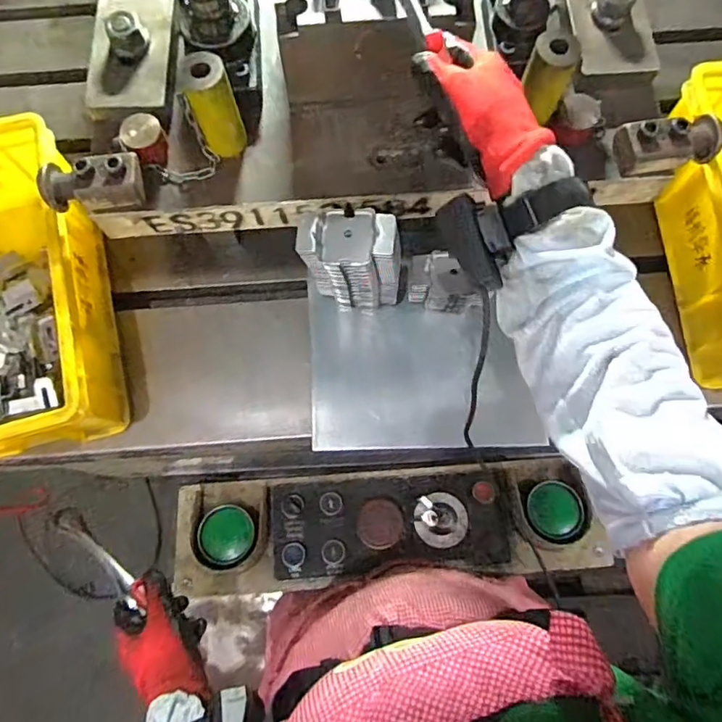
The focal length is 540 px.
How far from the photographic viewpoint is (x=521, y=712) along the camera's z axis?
25.9cm

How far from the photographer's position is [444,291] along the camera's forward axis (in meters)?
0.591

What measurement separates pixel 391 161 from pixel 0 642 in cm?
180.4

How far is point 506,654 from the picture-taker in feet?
0.942

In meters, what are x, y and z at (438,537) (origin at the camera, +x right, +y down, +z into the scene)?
(0.101, 0.231, 0.705)

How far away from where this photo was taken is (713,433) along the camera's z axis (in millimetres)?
318

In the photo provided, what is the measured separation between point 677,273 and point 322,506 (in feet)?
1.714

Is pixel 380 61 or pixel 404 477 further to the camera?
pixel 404 477

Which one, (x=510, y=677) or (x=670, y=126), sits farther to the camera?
(x=670, y=126)

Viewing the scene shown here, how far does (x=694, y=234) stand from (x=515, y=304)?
0.352 metres

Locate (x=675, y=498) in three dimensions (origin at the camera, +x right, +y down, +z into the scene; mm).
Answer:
(166, 72, 285)

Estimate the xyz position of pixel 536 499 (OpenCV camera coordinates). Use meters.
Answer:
(0.221, 0.175, 0.679)

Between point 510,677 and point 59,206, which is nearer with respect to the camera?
point 510,677

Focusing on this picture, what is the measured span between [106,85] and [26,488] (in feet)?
3.568

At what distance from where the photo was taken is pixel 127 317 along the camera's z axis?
0.654 metres

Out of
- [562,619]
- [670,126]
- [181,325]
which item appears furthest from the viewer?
[181,325]

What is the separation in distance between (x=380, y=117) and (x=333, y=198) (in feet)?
0.320

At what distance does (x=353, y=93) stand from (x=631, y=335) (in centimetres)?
37.6

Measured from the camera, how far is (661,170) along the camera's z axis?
0.537 metres

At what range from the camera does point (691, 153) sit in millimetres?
526

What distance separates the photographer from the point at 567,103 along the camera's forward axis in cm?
52.3

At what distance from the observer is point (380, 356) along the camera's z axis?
0.636 meters

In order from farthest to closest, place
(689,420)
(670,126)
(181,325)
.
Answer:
(181,325), (670,126), (689,420)
